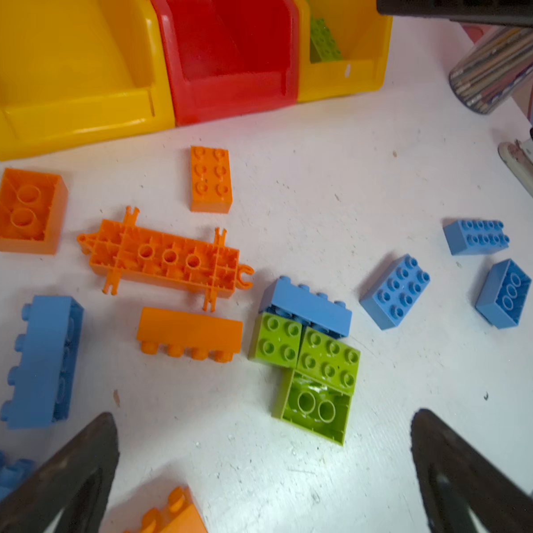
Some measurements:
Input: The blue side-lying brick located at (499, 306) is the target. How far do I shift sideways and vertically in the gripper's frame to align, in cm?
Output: right 23.2 / down 7.7
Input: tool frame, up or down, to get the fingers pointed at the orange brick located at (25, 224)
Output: up
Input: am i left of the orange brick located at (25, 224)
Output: no
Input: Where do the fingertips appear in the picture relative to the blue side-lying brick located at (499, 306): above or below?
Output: below
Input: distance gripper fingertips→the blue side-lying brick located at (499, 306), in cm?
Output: 30.1
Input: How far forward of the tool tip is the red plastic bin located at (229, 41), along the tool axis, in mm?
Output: 330
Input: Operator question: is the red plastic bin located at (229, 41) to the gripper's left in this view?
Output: yes
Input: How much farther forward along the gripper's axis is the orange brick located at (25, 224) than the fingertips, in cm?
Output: 12.4
